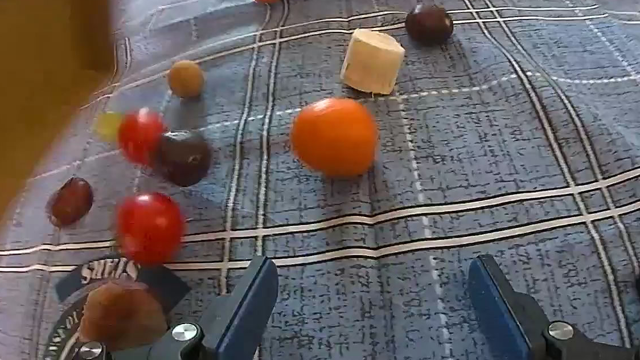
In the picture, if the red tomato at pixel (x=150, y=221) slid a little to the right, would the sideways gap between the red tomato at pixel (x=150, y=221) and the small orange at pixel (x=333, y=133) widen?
no

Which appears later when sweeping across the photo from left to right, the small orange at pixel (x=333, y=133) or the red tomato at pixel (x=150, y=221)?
the small orange

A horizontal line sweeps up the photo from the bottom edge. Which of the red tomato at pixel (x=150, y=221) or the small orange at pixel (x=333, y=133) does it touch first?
the red tomato

